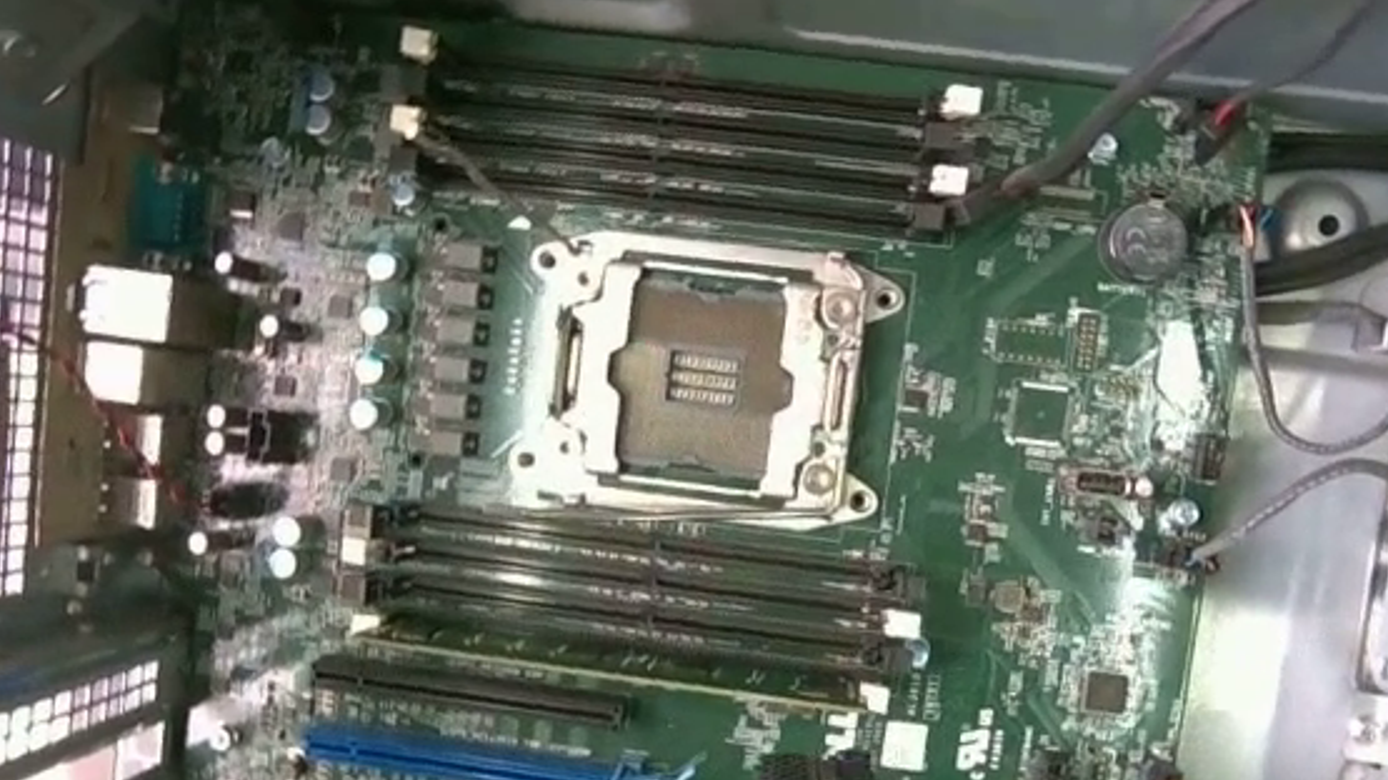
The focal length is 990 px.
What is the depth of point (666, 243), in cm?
26.9
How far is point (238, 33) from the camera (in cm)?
27.6
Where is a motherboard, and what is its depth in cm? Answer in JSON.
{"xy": [656, 451], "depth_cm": 27.2}
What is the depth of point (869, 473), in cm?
27.2
